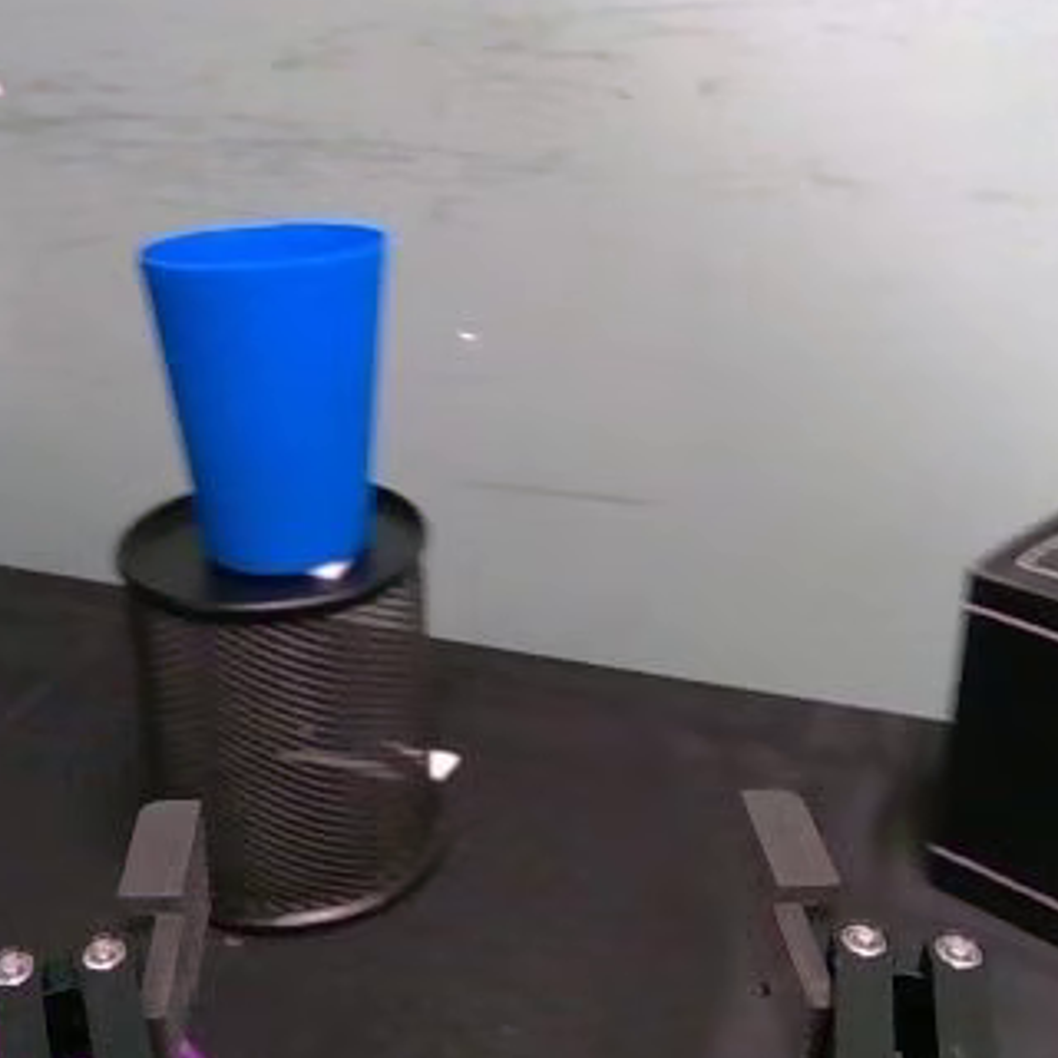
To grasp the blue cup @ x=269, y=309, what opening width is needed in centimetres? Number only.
5.0
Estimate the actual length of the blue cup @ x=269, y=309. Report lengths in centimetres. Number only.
9.7
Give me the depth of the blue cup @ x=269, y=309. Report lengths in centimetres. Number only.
30.7
